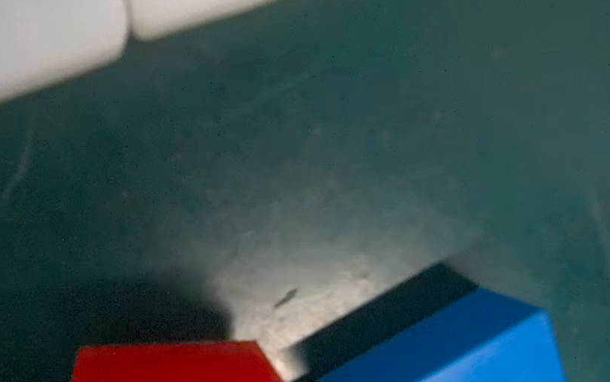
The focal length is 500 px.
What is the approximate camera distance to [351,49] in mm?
95

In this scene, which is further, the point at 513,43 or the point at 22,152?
the point at 513,43

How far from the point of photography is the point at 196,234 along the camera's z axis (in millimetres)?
88

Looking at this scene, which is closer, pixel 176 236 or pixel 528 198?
pixel 176 236

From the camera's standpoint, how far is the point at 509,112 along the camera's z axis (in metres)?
0.11

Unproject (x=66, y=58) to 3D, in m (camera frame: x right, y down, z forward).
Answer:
(-0.034, -0.018, 0.069)

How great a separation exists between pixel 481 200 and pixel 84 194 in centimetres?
7.5

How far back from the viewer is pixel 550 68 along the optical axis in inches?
4.36

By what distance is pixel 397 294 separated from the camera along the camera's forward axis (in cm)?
10.5

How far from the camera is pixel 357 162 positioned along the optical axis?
3.87 inches

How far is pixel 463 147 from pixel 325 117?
1.10 inches

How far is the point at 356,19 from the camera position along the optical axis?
95 mm

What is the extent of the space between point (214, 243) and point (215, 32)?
33 mm

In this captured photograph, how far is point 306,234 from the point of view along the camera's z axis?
0.317 feet

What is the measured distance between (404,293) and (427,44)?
4.3 centimetres

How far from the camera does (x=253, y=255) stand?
93mm

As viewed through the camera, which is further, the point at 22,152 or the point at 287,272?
the point at 287,272

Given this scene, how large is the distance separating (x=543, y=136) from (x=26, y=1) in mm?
95

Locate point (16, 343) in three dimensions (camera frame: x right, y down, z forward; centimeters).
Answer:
(-5.0, 2.5, 7.8)

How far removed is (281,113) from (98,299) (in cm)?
4.4

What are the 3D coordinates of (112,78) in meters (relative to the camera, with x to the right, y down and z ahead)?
(-0.031, -0.017, 0.080)
